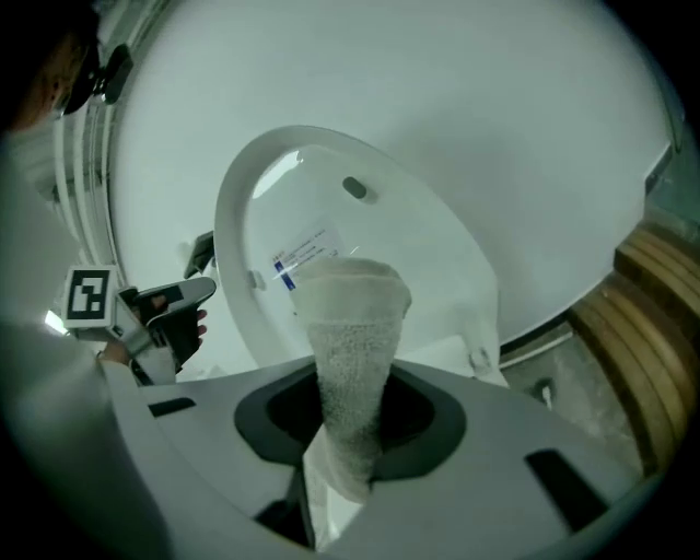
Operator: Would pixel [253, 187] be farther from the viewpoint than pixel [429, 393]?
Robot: yes
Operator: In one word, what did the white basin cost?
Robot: Unknown
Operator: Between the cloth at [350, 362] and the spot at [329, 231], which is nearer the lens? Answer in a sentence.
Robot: It's the cloth.
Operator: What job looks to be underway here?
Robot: Probably wiping a washbasin with a cloth
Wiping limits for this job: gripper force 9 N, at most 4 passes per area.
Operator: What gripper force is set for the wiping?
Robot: 9 N
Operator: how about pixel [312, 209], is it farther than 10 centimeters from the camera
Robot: yes
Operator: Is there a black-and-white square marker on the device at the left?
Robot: Yes, there is.
